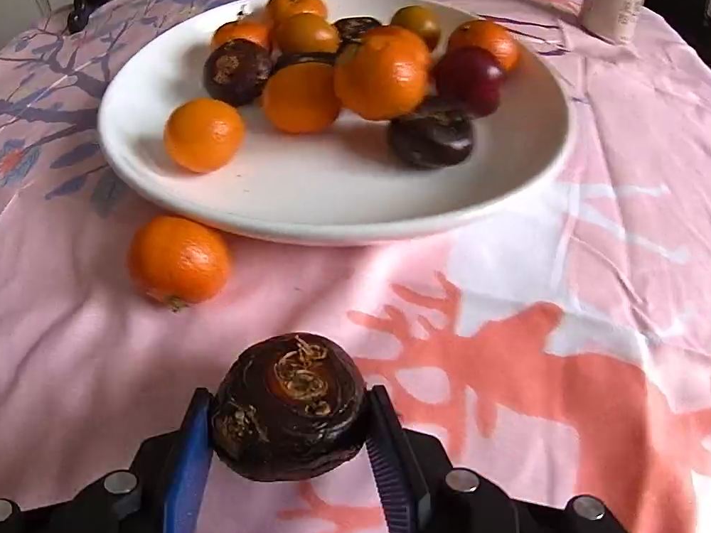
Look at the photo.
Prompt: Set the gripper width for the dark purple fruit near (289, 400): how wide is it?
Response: My estimate is 3.8cm.

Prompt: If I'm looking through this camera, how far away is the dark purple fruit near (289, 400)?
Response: I'd estimate 10.5cm.

